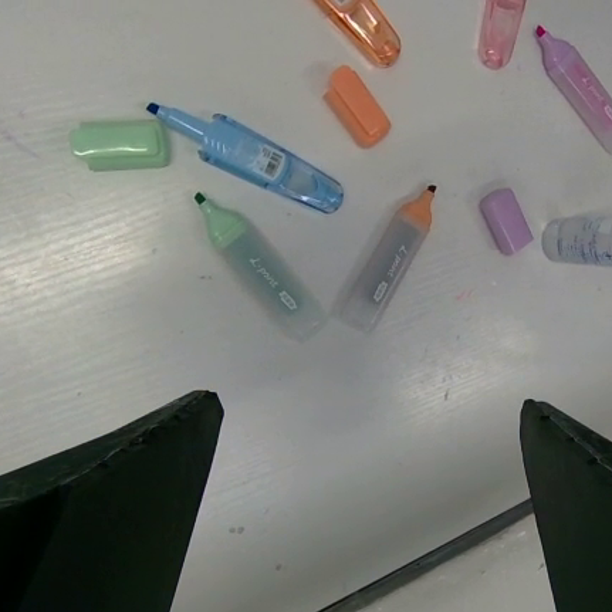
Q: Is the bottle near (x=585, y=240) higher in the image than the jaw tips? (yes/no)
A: Yes.
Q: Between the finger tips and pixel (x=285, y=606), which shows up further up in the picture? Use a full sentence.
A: The finger tips are further up in the picture.
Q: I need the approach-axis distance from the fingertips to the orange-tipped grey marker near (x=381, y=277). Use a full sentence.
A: Measured along the approach axis, the fingertips are short of the orange-tipped grey marker near (x=381, y=277) by 171 millimetres.
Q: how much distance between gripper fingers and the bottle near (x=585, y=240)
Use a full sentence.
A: The bottle near (x=585, y=240) lies roughly 260 millimetres from the fingertips.
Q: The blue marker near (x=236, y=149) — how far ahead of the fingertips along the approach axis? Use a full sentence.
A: Counting only the direction the gripper points, the blue marker near (x=236, y=149) is ahead of the jaw tips by 193 millimetres.
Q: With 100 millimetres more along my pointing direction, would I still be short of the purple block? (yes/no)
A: Yes.
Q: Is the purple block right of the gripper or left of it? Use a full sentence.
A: Compared with the jaws, the purple block is off to the right.
